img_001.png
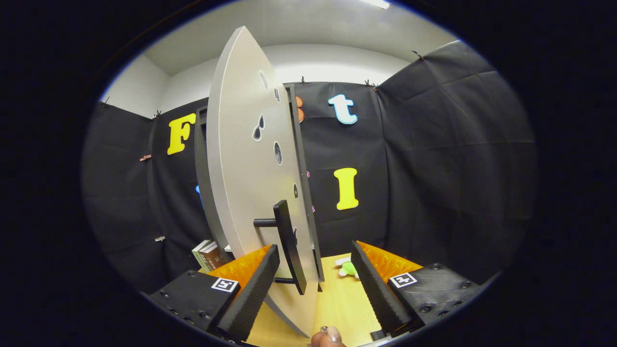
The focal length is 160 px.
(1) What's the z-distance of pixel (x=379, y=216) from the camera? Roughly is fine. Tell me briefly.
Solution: It's roughly 1.12m from the lens.
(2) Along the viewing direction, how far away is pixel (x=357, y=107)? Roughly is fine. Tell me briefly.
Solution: 1.06m from the camera.
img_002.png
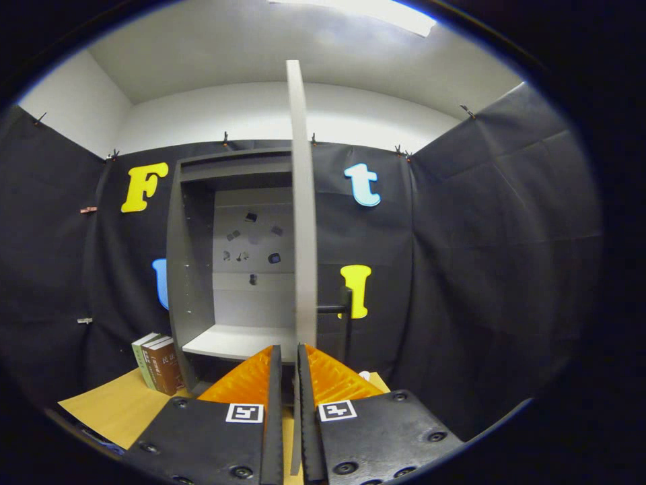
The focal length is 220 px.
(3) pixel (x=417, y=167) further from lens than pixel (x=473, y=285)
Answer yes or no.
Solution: Yes
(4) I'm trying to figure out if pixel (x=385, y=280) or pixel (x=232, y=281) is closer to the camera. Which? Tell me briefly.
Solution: Pixel (x=232, y=281) is the nearer one.
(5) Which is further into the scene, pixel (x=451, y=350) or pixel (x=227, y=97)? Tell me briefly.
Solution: Pixel (x=227, y=97) is deeper.
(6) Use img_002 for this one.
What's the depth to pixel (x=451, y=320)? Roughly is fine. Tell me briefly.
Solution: About 0.89m.
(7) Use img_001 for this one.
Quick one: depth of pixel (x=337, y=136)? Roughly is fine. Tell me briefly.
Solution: The depth is 1.05m.
